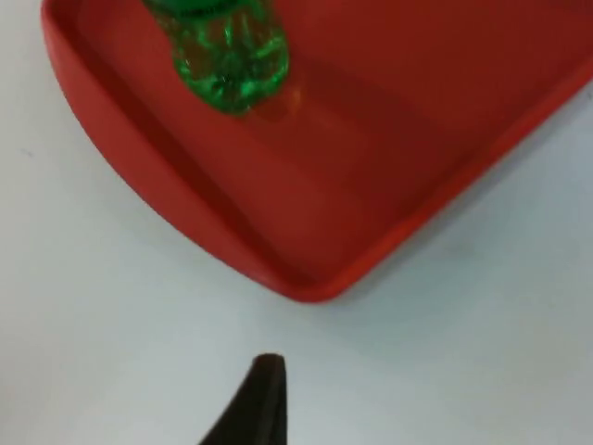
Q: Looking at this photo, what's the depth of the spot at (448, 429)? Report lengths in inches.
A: 11.0
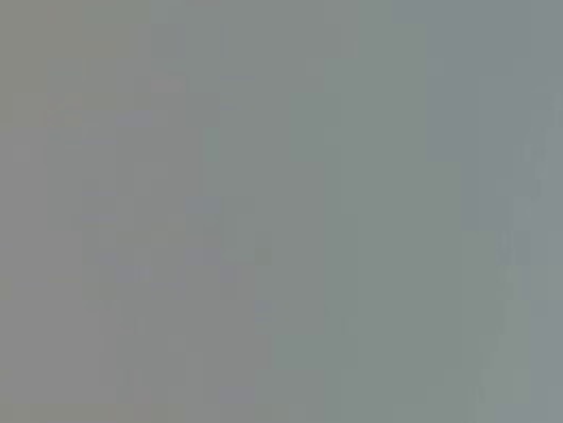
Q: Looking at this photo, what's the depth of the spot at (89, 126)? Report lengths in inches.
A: 11.1
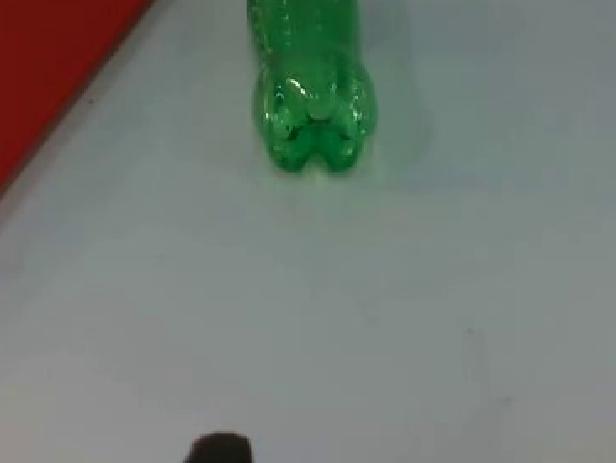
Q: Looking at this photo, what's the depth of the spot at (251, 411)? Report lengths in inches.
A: 16.8
